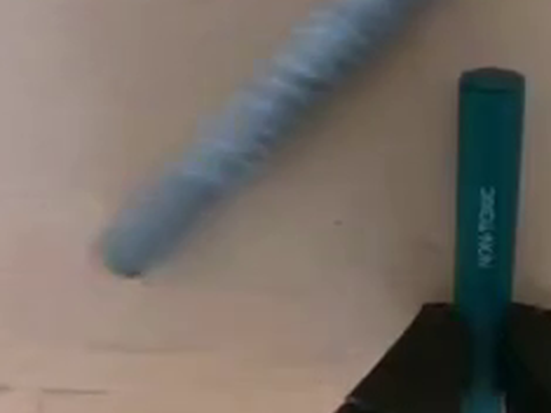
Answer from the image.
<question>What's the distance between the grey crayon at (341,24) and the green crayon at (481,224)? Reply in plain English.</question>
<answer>Somewhere around 3.1 centimeters.</answer>
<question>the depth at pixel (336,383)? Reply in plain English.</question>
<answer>Looks like 11.6 centimeters.</answer>
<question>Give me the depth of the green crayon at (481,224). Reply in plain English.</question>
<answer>Around 9.7 centimeters.</answer>
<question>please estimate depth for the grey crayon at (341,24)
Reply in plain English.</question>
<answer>About 9.2 centimeters.</answer>
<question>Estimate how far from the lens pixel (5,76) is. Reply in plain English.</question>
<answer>Approximately 10.4 centimeters.</answer>
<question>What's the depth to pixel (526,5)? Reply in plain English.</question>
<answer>The camera is 8.7 centimeters from pixel (526,5).</answer>
